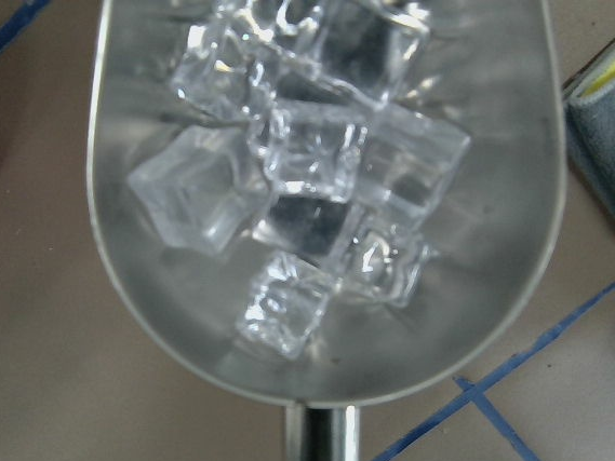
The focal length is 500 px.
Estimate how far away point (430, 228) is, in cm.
17.1
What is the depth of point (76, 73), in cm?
30.0
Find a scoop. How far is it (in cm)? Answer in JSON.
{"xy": [436, 331], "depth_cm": 15.3}
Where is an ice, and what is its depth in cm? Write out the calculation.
Position in the image: (200, 188)
Edges: (175, 141), (233, 236)
Size in pixels = sqrt((233 - 175)^2 + (236 - 141)^2) = 111 px
Real size ≈ 4.0 cm
Depth = focal length * real size / size in pixels = 500 * 4.0 / 111 = 18.0 cm
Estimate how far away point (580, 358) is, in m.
0.378
